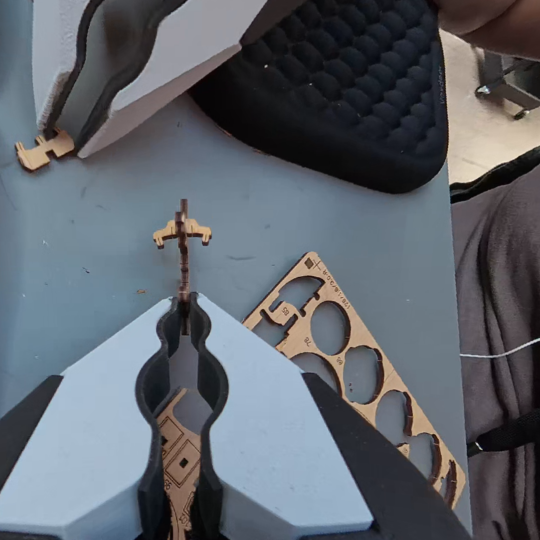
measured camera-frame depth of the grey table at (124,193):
0.153 m.
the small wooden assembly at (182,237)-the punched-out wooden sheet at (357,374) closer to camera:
The small wooden assembly.
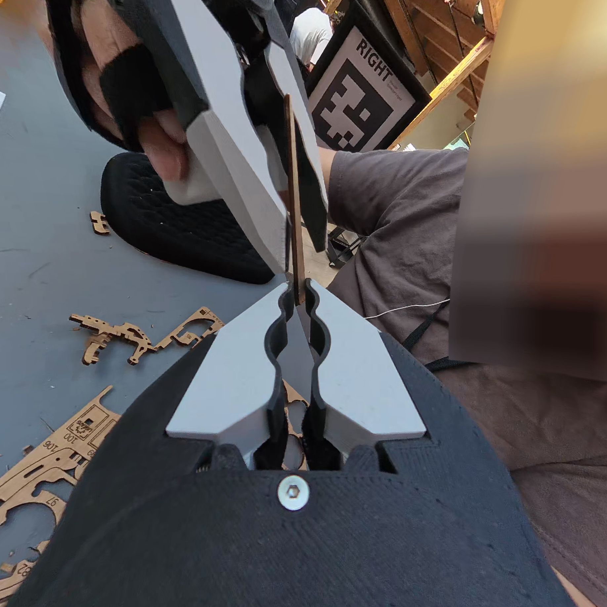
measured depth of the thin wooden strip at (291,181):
0.129 m.
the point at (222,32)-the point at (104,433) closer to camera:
The point at (222,32).
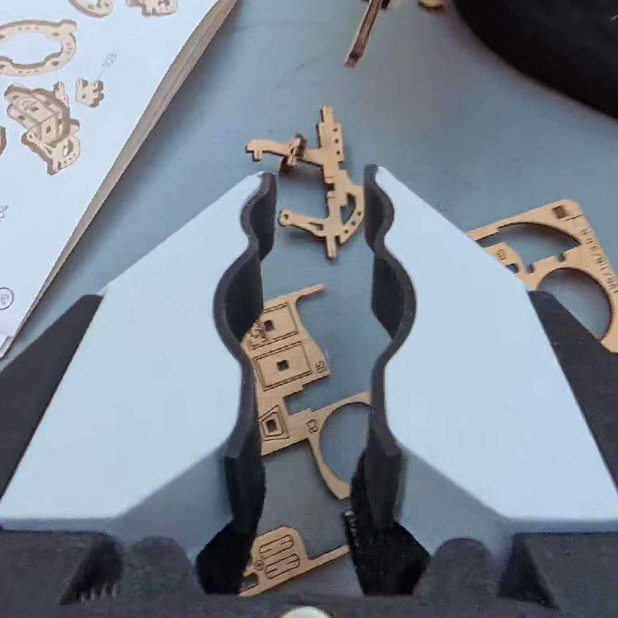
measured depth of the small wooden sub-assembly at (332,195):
0.191 m.
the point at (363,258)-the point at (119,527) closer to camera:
The point at (119,527).
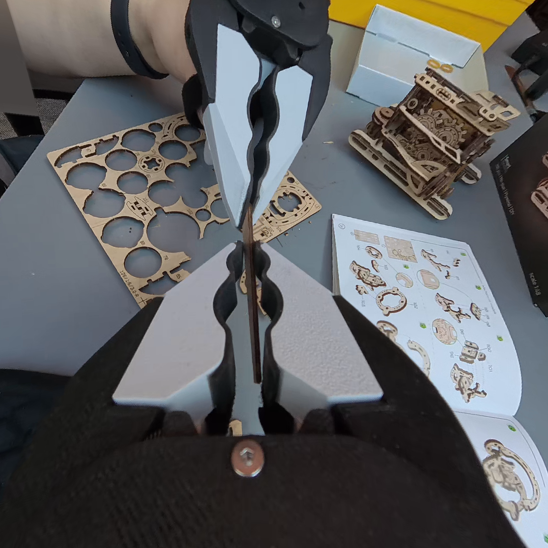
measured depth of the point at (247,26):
0.144 m.
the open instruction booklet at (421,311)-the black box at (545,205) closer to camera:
The open instruction booklet.
